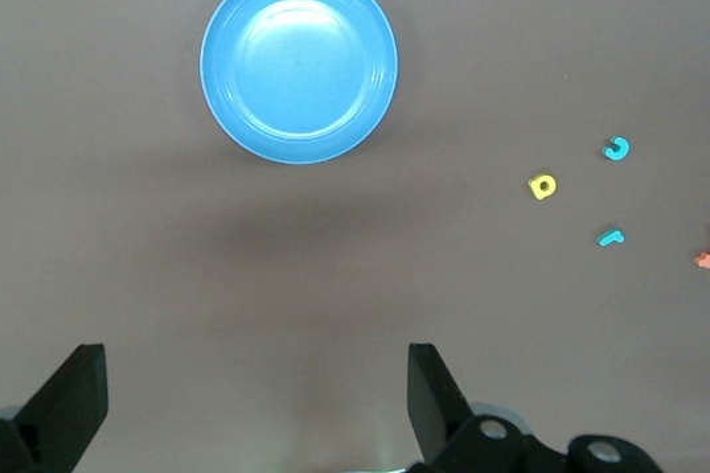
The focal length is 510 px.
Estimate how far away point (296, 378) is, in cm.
62.6
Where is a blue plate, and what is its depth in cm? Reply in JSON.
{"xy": [300, 60], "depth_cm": 53.0}
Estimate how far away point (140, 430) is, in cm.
64.6
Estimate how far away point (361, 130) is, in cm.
53.4
